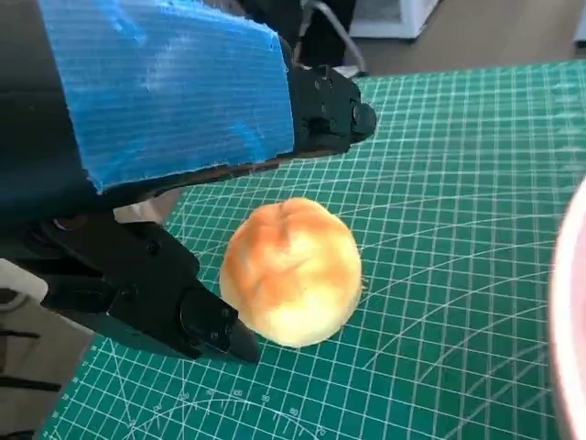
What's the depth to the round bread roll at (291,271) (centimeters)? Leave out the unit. 16.2
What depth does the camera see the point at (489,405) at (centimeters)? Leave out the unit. 15.0
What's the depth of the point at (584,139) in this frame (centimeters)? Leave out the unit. 21.3
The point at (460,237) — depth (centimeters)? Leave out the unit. 20.0
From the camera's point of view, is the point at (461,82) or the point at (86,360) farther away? point at (461,82)
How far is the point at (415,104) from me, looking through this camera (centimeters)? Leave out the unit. 27.6
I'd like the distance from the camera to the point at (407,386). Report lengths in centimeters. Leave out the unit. 16.4
